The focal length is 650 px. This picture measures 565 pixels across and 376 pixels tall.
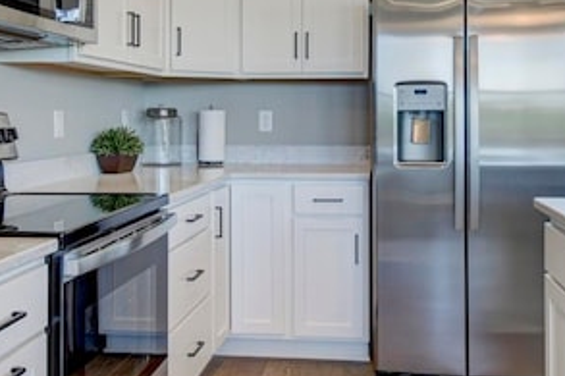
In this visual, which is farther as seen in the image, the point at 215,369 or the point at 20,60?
the point at 215,369

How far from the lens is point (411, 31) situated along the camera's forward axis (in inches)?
109

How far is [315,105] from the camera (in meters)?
3.63

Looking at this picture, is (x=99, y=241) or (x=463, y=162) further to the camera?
(x=463, y=162)

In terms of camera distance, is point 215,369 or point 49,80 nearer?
point 49,80

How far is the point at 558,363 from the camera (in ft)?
6.28

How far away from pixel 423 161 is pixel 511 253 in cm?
56

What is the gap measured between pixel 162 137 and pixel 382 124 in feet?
4.36

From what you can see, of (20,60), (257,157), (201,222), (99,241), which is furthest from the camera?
(257,157)

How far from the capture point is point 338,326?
316 cm

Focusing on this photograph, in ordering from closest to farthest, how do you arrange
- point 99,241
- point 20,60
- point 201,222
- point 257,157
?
point 99,241
point 20,60
point 201,222
point 257,157

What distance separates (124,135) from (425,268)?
1.48 meters

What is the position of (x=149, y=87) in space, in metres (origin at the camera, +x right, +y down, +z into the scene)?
(-0.74, -0.57, 3.65)

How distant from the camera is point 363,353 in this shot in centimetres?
322

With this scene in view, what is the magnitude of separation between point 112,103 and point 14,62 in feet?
3.14

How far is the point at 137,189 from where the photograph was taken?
2.47m

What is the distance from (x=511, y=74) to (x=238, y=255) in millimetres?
1519

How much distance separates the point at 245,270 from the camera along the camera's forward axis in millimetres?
3194

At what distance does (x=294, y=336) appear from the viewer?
320 cm

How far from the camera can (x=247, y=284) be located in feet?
10.5

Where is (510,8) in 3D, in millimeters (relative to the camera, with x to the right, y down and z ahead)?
(988, -776, 2698)

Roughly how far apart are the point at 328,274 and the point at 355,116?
95cm

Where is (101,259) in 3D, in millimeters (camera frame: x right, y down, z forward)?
(-447, 171, 1676)
